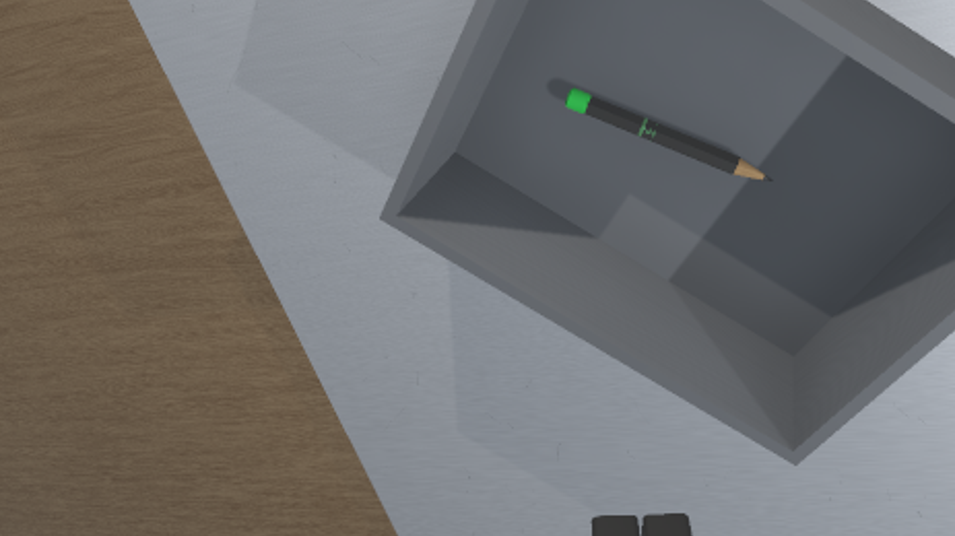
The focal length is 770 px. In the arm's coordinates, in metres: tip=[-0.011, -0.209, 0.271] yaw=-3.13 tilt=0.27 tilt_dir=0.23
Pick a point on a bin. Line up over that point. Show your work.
Bin: pixel (735, 77)
Where the gripper would land: (733, 82)
Offset right in the picture ≈ 0.001 m
Offset up in the picture ≈ 0.002 m
Picture right, in the arm's axes = (cos(yaw), sin(yaw)) = (cos(-3.13), sin(-3.13)) = (-1.000, -0.012)
Picture up, in the arm's axes = (-sin(yaw), cos(yaw)) = (0.012, -1.000)
Move = offset right × picture right + offset up × picture up = 0.001 × (-1.000, -0.012) + 0.002 × (0.012, -1.000) = (-0.001, -0.002) m
Goal = tip + move = (-0.011, -0.209) + (-0.001, -0.002) = (-0.012, -0.211) m
Distance to move = √((-0.001)² + (-0.002)²) = 0.002 m
Lined up already (within 0.02 m)? 0.002 < 0.02, so yes
